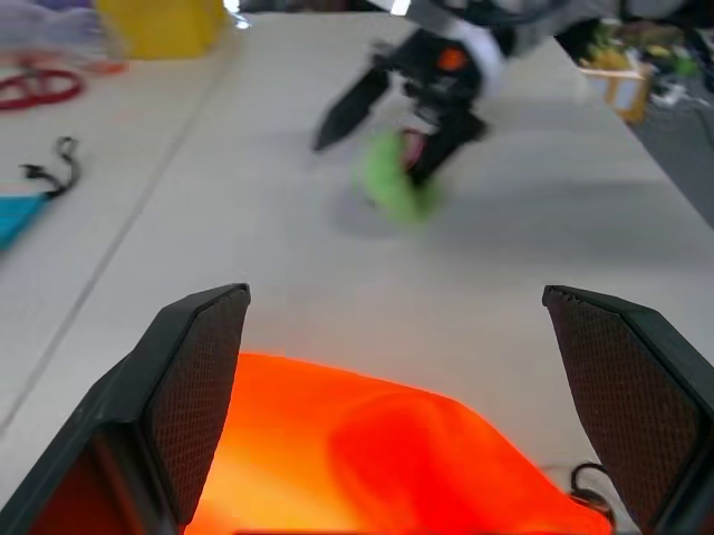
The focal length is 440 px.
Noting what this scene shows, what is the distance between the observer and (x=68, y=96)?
47.3 centimetres

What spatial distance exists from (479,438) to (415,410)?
0.024m

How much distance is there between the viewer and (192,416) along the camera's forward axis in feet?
0.232

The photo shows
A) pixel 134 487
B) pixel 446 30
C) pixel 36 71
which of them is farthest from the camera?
pixel 36 71

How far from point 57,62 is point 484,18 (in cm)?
50.2

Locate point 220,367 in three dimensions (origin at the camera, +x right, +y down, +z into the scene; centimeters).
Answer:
(-2.6, 1.9, 8.4)

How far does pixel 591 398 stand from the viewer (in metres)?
0.083

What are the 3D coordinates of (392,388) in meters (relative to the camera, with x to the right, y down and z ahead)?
(0.014, 0.046, 0.169)

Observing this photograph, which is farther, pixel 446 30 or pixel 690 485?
pixel 446 30

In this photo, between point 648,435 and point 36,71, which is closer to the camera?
point 648,435

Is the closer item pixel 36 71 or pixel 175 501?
pixel 175 501

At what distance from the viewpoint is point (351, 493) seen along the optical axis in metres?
0.143

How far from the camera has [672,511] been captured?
6.2 centimetres

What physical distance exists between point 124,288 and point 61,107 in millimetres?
301

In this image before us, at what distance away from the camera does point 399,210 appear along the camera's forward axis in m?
0.290

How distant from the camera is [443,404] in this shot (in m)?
0.163

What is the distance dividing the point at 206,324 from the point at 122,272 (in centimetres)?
24.4

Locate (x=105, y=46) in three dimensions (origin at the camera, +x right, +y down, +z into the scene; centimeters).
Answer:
(-29.7, -26.2, 51.9)

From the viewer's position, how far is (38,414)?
0.219 m

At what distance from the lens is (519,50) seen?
280 millimetres

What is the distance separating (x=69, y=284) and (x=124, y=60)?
39.7 cm

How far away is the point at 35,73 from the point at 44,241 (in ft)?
1.093

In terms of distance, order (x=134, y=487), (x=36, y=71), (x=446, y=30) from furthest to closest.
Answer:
(x=36, y=71) > (x=446, y=30) > (x=134, y=487)
